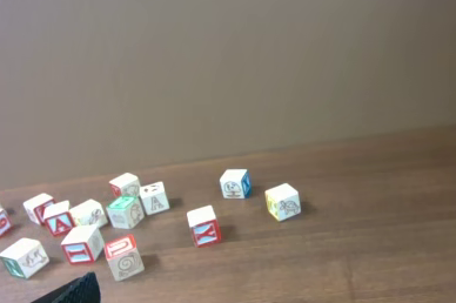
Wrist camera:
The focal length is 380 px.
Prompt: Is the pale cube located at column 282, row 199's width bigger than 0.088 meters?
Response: No.

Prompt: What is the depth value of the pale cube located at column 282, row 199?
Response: Somewhere near 44.9 centimeters.

